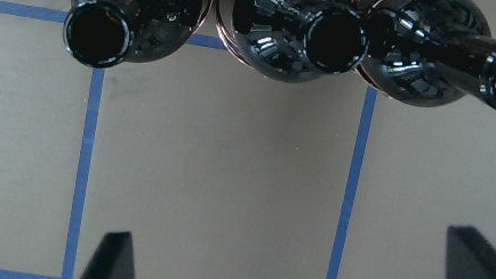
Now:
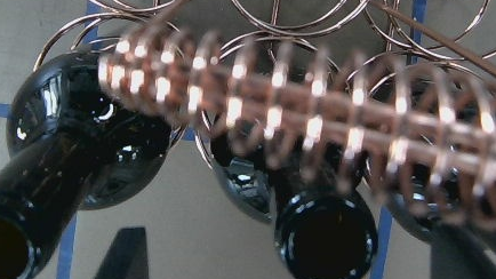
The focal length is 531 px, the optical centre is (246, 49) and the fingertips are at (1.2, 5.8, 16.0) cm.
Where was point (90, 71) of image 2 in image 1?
out of view
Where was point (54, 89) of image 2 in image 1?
out of view
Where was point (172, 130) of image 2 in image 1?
[200, 5]
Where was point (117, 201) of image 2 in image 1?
[152, 58]
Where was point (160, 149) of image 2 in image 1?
[192, 20]
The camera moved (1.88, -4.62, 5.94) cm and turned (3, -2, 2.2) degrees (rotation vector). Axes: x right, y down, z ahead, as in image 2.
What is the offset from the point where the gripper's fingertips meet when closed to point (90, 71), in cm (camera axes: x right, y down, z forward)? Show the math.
Match in image 1: out of view, so can't triangulate
Estimated depth ≈ 22.7 cm
Right of the camera = (x − centre x) × depth / focal length = (90 − 246) × 22.7 / 531 = -6.7 cm
Down from the camera = (y − centre y) × depth / focal length = (71 − 49) × 22.7 / 531 = 0.9 cm
Offset = (right, down, depth) − fingertips = (-6.7, 0.9, 22.7) − (1.2, 5.8, 16.0) = (-7.9, -4.9, 6.7) cm
Between the fingers? no
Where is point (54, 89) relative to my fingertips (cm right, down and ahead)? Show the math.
Match in image 1: out of view, so can't triangulate
Estimated depth ≈ 22.6 cm
Right of the camera = (x − centre x) × depth / focal length = (54 − 246) × 22.6 / 531 = -8.2 cm
Down from the camera = (y − centre y) × depth / focal length = (89 − 49) × 22.6 / 531 = 1.7 cm
Offset = (right, down, depth) − fingertips = (-8.2, 1.7, 22.6) − (1.2, 5.8, 16.0) = (-9.4, -4.1, 6.6) cm
Between the fingers? no
